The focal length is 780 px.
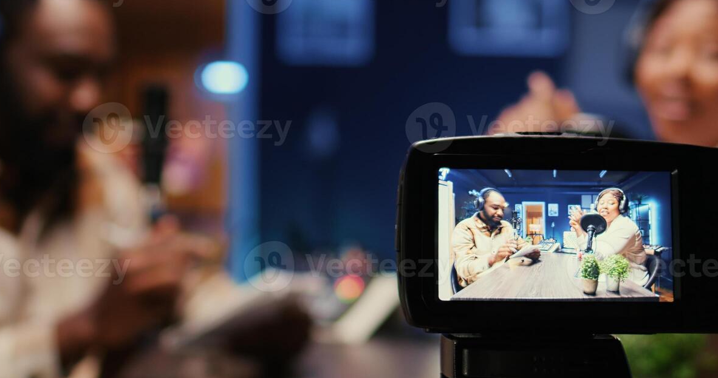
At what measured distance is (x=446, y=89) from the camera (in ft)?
8.82

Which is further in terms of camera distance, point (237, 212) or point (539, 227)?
point (237, 212)

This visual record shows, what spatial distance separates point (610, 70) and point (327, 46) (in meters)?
0.99

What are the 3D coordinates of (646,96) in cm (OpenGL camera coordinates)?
(99, 32, -259)

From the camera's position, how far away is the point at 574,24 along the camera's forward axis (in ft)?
8.79

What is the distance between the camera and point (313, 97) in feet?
8.88

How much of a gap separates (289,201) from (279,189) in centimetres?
5

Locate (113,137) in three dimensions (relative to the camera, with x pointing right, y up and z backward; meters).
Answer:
(-0.80, 0.17, -2.62)

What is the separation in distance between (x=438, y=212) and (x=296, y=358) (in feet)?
5.58

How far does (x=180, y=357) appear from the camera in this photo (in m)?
2.59

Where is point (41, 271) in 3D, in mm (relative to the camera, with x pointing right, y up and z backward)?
(-982, -253, -2535)

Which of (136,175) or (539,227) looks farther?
(136,175)

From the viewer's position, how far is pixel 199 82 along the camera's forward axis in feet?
8.73

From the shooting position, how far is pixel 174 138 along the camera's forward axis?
8.72 ft

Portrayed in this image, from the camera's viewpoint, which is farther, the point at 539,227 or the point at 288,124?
the point at 288,124

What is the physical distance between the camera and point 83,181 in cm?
259

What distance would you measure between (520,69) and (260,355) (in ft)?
4.25

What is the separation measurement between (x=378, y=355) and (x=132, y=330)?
2.65 ft

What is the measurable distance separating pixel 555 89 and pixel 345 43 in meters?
0.75

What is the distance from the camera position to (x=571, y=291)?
85cm

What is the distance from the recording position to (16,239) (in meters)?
2.51
